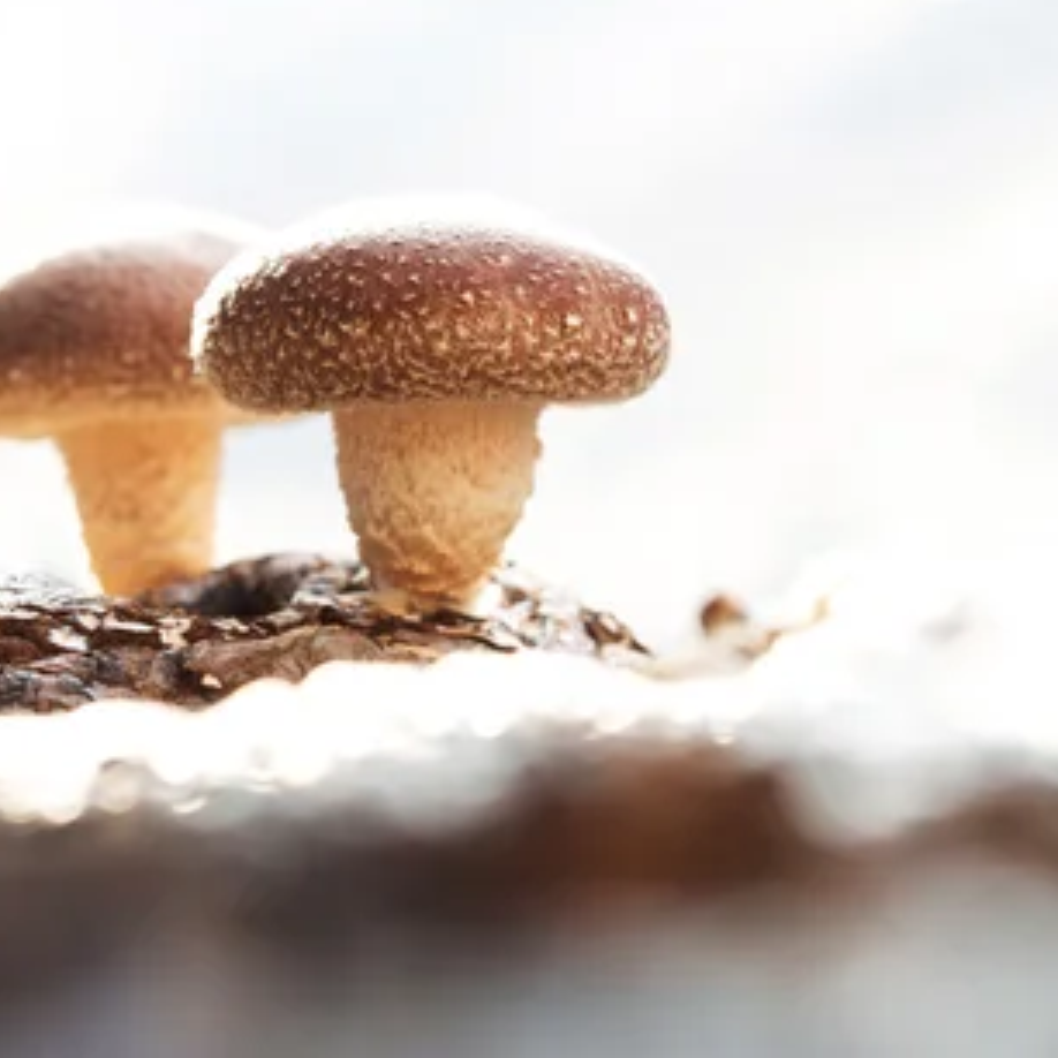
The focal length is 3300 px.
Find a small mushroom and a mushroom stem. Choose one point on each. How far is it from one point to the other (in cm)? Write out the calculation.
Small mushroom: pixel (430, 368), depth: about 35.9 cm
Mushroom stem: pixel (437, 489), depth: about 38.3 cm
Difference in the image plane: about 1.4 cm
Depth difference = 38.3 - 35.9 = 2.4 cm
Distance = sqrt(difference in the image plane^2 + depth difference^2) = sqrt(1.4^2 + 2.4^2) = 2.8 cm
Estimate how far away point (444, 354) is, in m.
0.36
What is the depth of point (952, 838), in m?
0.21
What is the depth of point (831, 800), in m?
0.21
